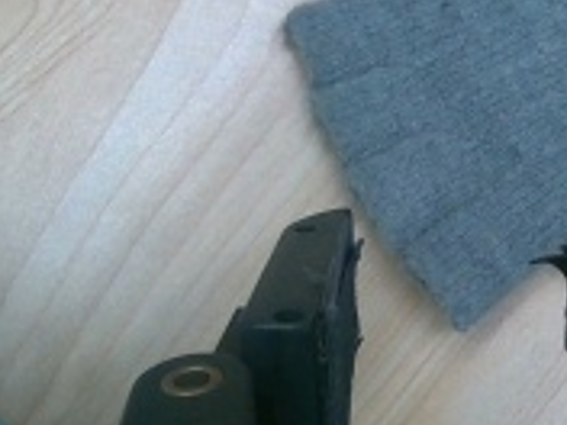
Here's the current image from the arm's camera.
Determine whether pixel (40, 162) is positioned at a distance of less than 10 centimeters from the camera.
no
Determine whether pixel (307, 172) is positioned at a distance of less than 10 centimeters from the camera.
no
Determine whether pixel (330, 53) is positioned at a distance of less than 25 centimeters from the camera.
yes
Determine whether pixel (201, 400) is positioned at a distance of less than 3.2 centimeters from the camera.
no
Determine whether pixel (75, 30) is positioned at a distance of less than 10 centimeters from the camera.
no
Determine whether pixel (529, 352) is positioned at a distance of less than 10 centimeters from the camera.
no
